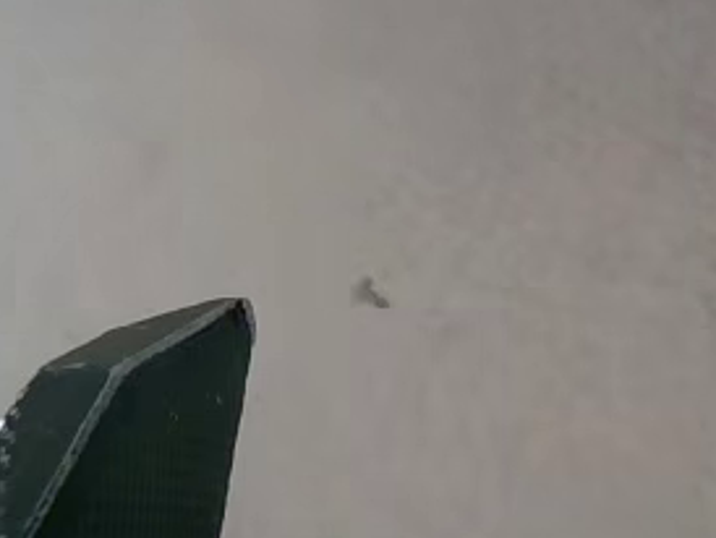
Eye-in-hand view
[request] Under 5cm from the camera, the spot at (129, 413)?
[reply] no
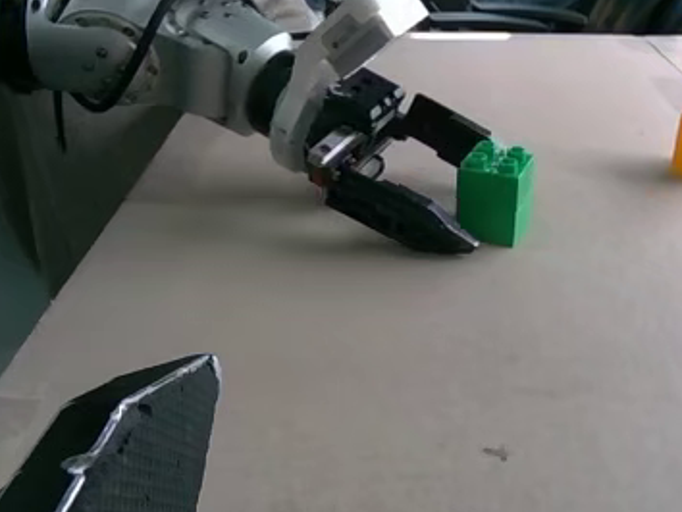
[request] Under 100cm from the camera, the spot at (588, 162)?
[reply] yes
